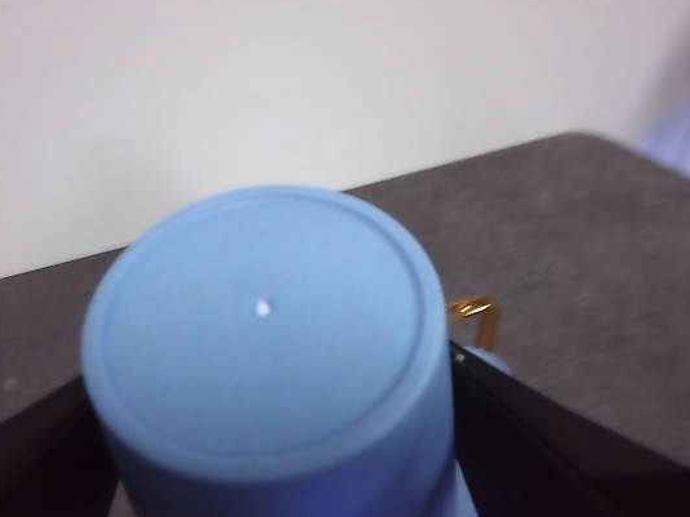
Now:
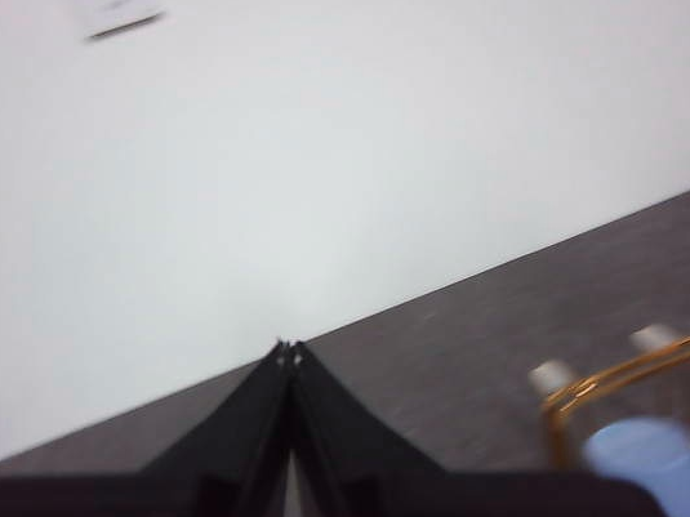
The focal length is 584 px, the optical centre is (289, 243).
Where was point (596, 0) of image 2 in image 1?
out of view
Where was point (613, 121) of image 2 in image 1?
[425, 99]
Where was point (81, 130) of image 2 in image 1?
out of view
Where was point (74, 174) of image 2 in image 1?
out of view
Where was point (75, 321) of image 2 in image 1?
out of view
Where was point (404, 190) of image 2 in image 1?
[206, 130]
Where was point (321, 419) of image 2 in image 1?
on the gripper
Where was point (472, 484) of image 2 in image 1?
on the gripper
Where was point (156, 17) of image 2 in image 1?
out of view
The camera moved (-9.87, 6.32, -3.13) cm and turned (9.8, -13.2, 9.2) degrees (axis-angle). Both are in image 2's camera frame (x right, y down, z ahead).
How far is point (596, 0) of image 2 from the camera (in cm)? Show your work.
Match in image 1: out of view, so can't triangulate
Depth ≈ 79.4 cm
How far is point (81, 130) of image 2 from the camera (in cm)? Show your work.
Match in image 1: out of view, so can't triangulate
Depth ≈ 71.9 cm
